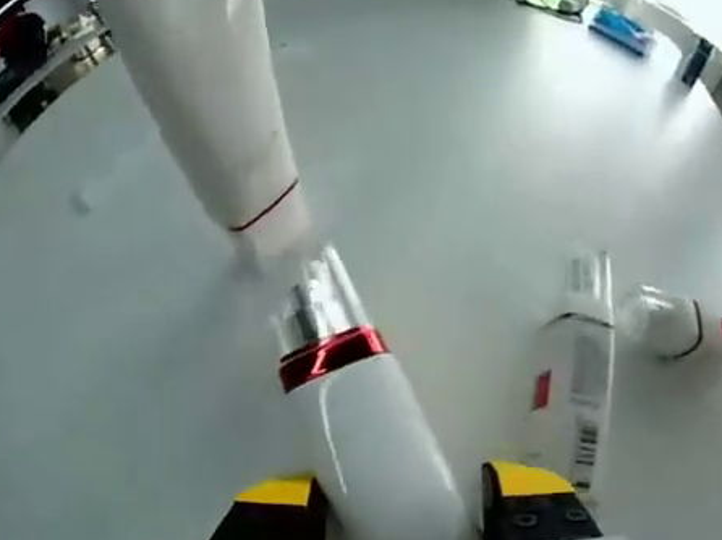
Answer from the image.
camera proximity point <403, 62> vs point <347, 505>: point <347, 505>
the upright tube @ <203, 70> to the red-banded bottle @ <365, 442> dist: 11.5 cm
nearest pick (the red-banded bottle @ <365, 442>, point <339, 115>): the red-banded bottle @ <365, 442>
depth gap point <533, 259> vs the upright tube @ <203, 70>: 7.9 cm
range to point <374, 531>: 7.1 cm
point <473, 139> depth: 21.3 cm
